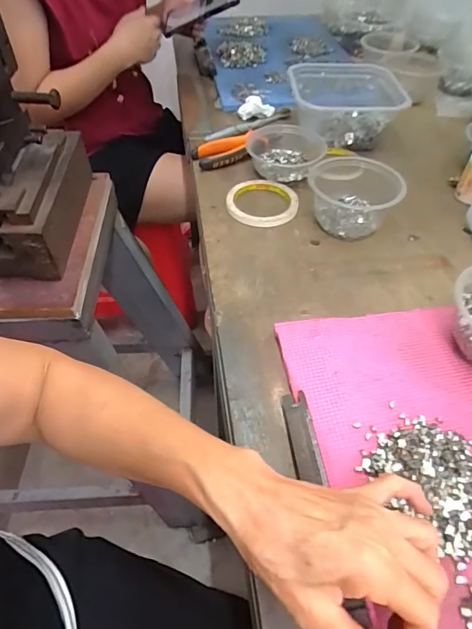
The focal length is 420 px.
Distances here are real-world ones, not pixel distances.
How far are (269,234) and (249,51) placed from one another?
557 mm

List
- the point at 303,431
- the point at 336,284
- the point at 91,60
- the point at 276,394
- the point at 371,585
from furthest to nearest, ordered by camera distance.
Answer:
1. the point at 91,60
2. the point at 336,284
3. the point at 276,394
4. the point at 303,431
5. the point at 371,585

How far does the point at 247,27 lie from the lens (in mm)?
990

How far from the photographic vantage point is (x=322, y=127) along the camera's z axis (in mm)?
675

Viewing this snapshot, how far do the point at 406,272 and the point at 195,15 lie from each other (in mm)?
663

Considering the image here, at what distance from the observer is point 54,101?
1.522ft

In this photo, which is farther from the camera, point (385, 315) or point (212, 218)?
point (212, 218)

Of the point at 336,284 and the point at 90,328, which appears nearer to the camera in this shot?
the point at 336,284

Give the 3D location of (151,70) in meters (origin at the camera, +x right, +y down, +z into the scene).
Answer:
(-0.187, -0.542, 0.926)

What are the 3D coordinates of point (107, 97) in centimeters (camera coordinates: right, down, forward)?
(-26.7, -44.9, 86.5)

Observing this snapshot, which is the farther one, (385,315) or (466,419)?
(385,315)

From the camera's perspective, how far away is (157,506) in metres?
0.861

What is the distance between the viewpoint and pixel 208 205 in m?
0.568

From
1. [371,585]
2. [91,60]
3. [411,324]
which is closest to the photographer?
[371,585]

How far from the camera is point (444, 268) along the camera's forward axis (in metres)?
0.495

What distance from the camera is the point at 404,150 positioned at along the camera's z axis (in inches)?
25.31

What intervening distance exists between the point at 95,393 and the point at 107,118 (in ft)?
2.501

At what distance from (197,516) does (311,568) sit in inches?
31.05

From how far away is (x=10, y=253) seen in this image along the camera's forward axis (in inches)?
19.27

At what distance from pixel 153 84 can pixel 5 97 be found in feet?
1.949

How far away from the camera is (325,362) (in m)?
0.395

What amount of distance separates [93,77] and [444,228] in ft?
2.364

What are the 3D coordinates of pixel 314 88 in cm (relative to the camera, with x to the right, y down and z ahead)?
(14.2, -41.2, 75.9)
